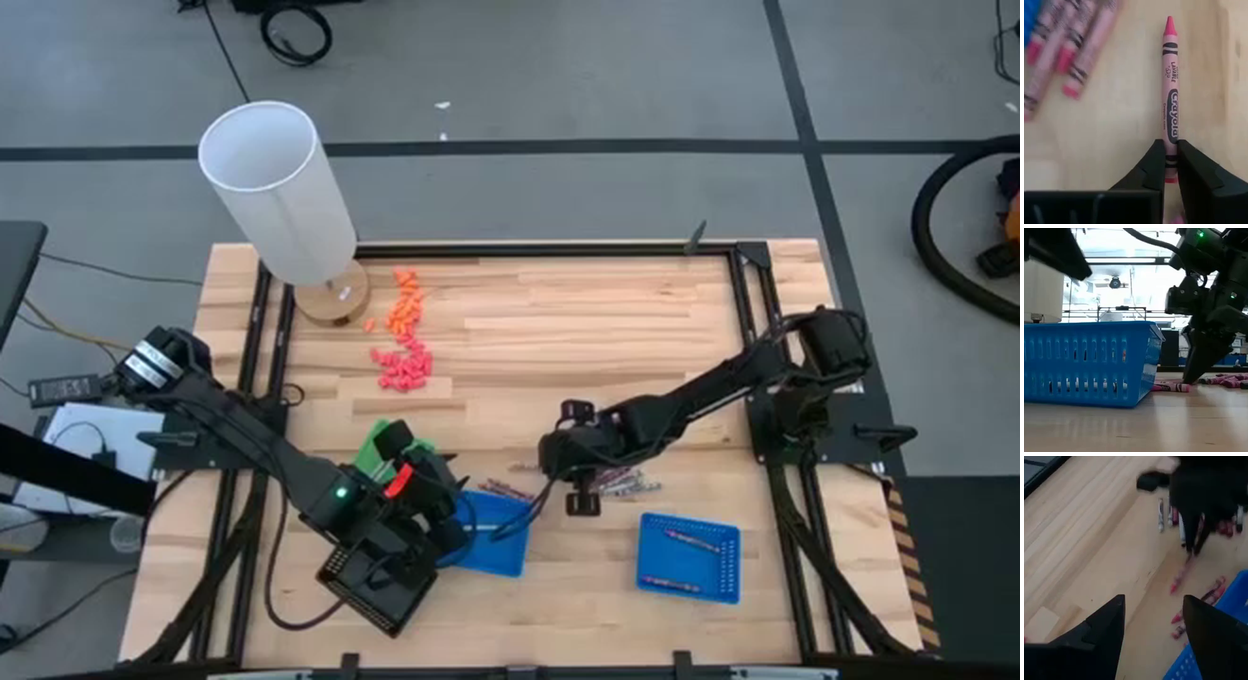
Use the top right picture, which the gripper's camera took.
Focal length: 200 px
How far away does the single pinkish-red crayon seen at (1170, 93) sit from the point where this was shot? 10.9 centimetres
